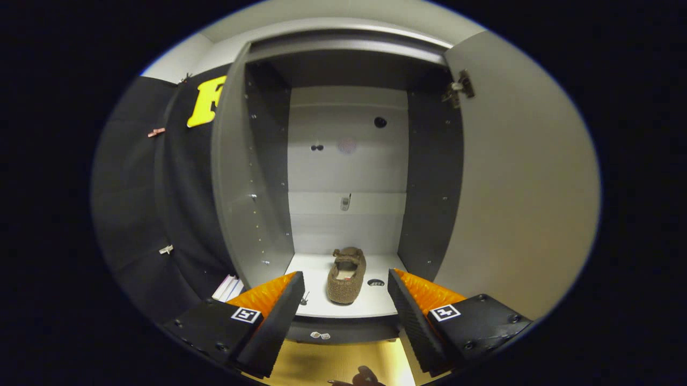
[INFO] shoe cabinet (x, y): (257, 177)
